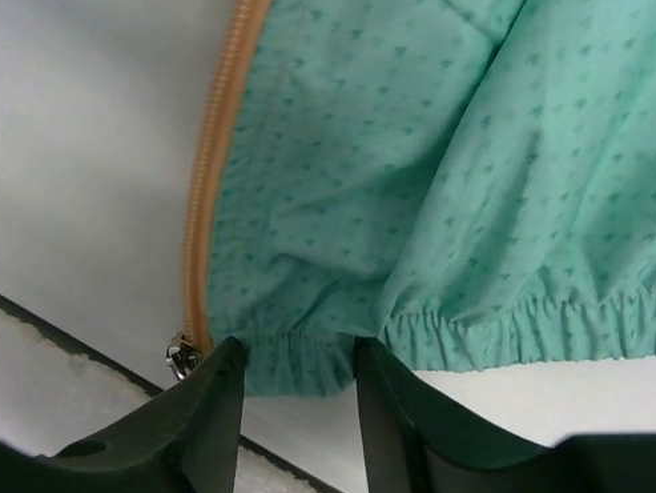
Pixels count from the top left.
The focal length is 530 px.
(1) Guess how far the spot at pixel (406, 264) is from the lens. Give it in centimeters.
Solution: 13.0
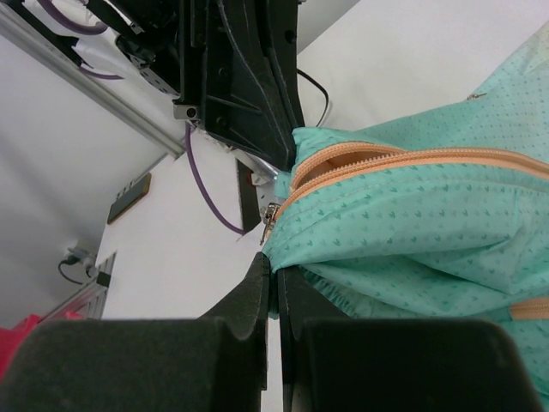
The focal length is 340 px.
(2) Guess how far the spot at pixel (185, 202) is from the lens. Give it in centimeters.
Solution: 66.1
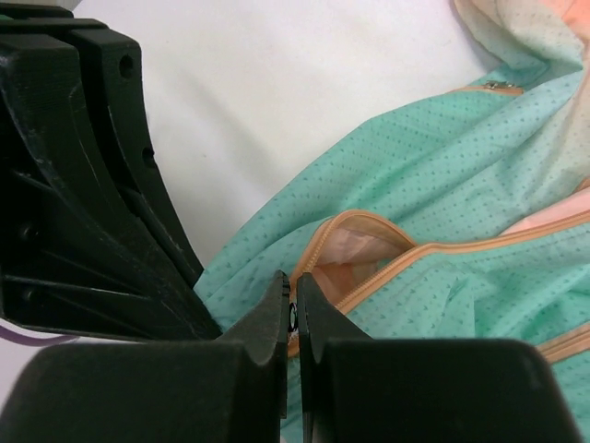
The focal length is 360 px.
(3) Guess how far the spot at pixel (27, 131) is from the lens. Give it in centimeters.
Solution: 9.7
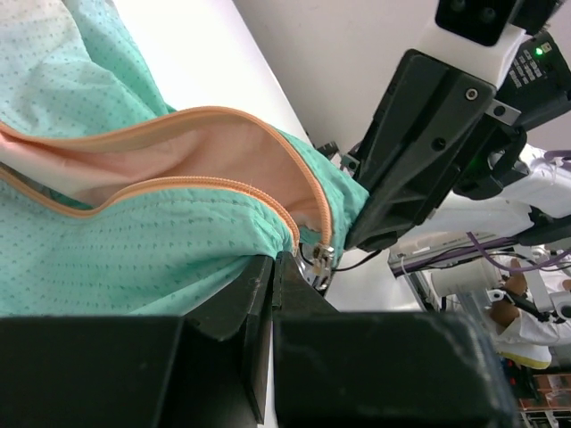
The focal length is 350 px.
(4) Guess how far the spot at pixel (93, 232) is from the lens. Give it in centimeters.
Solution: 16.4
